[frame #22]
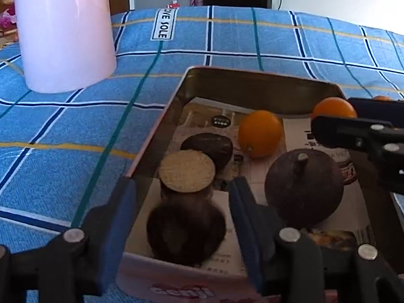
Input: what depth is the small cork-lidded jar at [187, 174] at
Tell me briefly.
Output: 15.4 cm.
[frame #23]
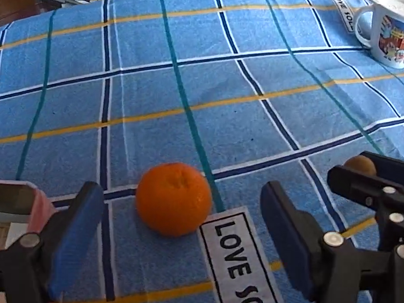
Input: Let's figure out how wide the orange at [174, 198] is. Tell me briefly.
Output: Looks like 4.5 cm.
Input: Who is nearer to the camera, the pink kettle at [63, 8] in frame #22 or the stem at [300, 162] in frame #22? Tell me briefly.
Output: The stem, by the look of it.
